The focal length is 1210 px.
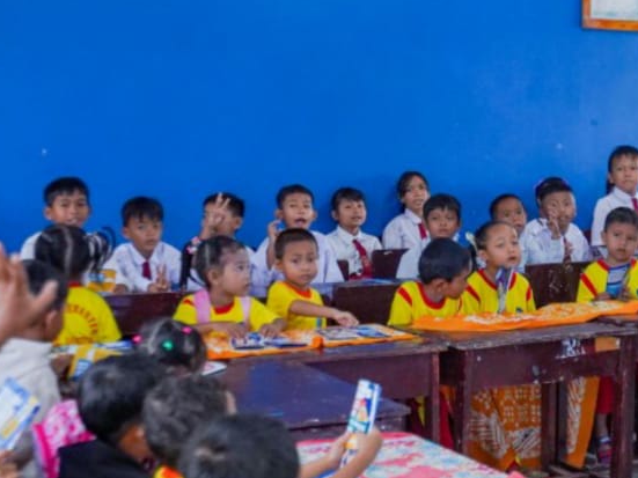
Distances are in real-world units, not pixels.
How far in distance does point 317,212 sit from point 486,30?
1.37 metres

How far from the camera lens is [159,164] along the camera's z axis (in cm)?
575

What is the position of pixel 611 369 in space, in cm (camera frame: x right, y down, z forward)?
(101, 45, 412)

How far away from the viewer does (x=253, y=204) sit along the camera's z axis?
5.93m

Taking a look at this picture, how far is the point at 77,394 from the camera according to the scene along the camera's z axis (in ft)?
7.99

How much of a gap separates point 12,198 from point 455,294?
7.08 ft

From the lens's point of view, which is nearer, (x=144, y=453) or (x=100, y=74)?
(x=144, y=453)

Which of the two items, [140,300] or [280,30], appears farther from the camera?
[280,30]

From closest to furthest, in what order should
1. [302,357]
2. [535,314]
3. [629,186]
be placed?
[302,357] < [535,314] < [629,186]

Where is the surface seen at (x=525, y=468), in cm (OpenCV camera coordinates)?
(77, 86, 451)

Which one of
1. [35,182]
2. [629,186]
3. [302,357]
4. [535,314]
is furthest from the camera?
[629,186]

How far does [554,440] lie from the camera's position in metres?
4.51

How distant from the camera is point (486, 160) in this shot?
6423 mm

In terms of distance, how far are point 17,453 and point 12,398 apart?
1.81ft

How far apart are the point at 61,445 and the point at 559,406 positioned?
8.19ft

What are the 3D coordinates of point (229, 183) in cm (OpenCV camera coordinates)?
(-43, -27, 589)

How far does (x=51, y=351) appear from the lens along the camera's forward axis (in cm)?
333

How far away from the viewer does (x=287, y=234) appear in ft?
14.5

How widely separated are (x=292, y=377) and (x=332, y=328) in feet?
2.76

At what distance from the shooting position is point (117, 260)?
5356 mm

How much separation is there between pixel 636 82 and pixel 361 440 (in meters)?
5.10

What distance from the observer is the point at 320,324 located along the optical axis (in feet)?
13.9
